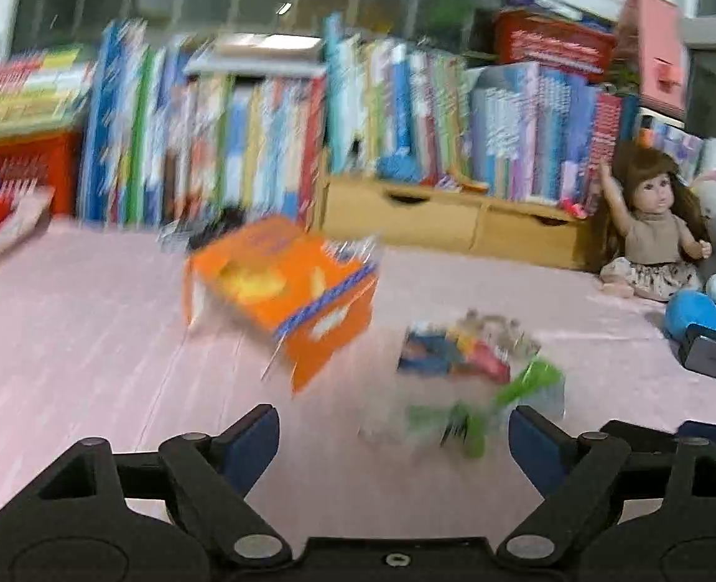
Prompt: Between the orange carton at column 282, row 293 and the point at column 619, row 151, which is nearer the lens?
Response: The orange carton at column 282, row 293.

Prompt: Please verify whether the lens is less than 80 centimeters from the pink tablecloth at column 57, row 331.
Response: Yes.

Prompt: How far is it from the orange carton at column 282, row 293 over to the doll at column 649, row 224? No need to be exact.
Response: Roughly 58 centimeters.

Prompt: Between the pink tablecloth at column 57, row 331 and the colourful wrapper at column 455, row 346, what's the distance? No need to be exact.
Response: Roughly 32 centimeters.

